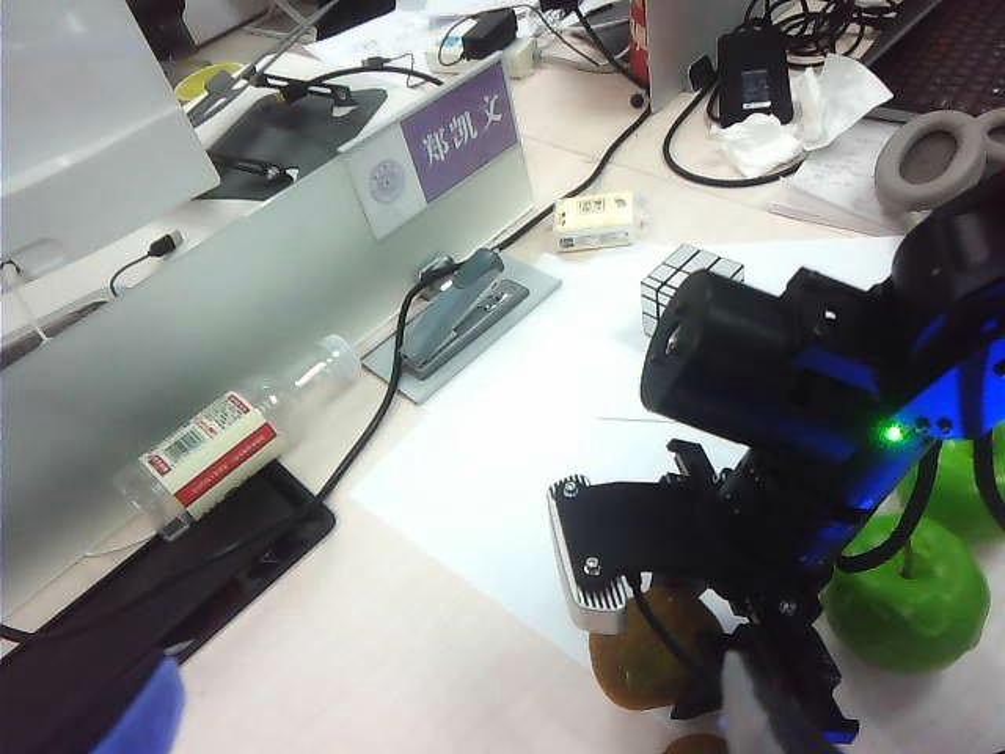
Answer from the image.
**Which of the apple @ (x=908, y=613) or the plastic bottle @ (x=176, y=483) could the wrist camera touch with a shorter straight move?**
The apple.

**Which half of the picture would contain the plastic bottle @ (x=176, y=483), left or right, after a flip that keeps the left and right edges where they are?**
Left.

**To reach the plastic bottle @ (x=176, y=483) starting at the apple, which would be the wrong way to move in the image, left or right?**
Right.

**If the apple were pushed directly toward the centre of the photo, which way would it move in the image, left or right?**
Left.

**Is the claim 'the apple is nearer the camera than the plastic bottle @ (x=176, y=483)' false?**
No.

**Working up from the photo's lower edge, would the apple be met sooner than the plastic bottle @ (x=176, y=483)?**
Yes.

